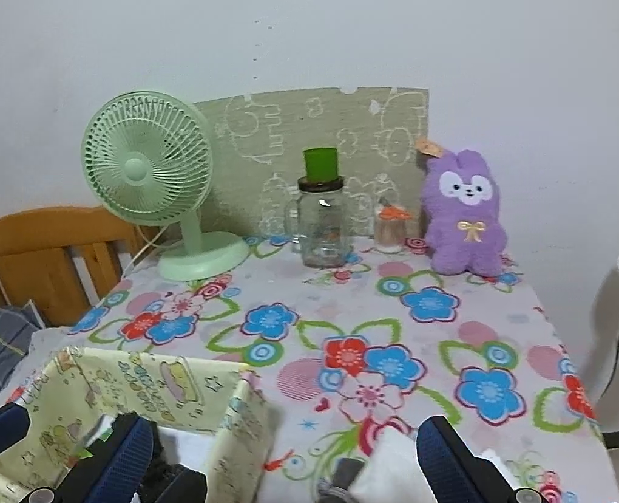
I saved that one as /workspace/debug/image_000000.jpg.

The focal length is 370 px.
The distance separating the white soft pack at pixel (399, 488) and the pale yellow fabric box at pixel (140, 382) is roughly 9.0 in.
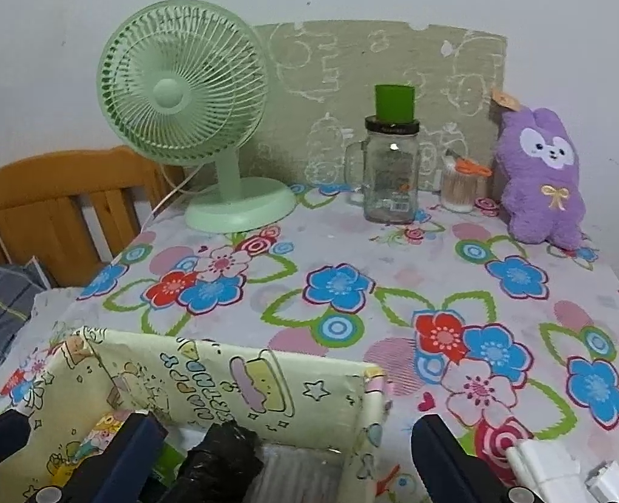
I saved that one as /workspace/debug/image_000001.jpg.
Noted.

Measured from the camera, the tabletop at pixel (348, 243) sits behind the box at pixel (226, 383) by 10.7 in.
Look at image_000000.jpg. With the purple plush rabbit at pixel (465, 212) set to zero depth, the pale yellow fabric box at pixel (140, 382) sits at -10.5 in.
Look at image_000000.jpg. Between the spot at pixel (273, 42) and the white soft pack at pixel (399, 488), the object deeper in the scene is the spot at pixel (273, 42).
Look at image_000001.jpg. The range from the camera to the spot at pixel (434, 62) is 20.0 in.
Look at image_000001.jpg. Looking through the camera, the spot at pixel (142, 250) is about 19.5 in away.
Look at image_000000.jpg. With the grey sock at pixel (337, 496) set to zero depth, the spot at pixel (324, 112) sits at 16.9 in.
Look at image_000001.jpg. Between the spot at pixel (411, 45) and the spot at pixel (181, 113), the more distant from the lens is the spot at pixel (411, 45).
